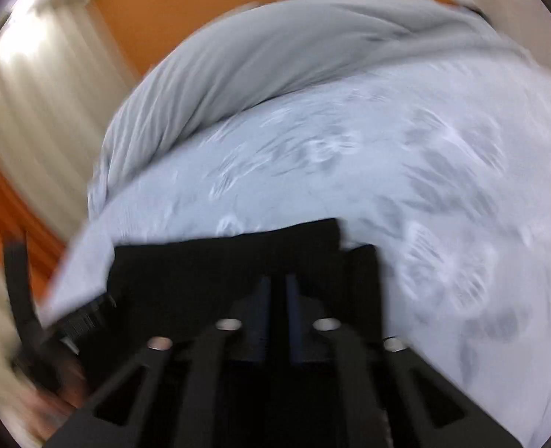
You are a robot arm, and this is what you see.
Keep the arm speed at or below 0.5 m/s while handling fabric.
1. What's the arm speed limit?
The arm speed limit is 0.5 m/s.
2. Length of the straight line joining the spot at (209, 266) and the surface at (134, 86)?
about 225.7 cm
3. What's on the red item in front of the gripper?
The item in front of the gripper is black, not red, and nothing can be clearly seen resting on it.
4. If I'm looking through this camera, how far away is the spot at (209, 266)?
about 17.7 cm
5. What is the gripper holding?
It's hard to tell, but the gripper's dark fingers are up against a black item that looks like fabric.
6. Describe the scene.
A black item that looks like folded fabric lies in front of the camera, with dark gripper parts at the bottom of the view. Behind it is a pale grey-white fabric with a soft floral or leafy pattern, folded over along its far edge. There is something orange-brown in the blurry background.
